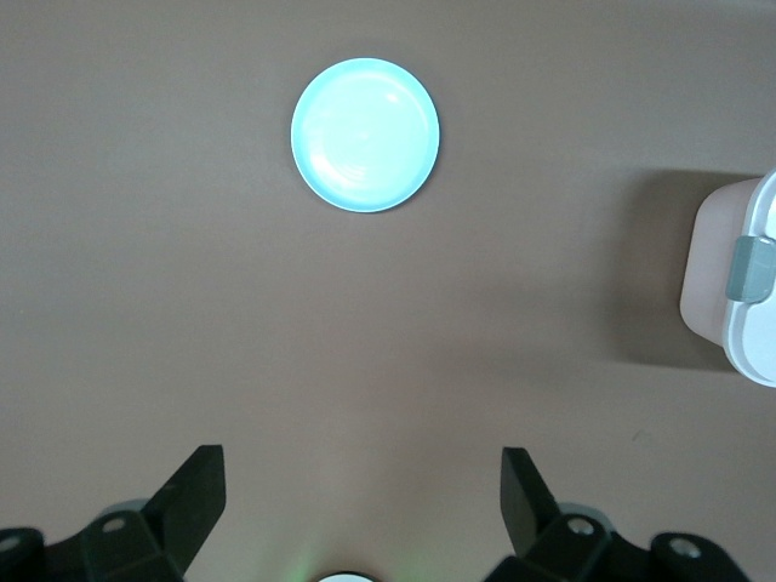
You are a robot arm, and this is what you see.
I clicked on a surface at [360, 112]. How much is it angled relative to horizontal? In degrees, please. about 1°
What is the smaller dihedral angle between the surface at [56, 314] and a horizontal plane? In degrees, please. about 0°
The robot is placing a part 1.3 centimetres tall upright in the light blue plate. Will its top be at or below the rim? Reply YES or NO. NO
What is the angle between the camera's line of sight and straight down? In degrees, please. about 9°
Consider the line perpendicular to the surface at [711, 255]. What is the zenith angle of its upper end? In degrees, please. about 81°
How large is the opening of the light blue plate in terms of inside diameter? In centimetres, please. about 16.9 centimetres
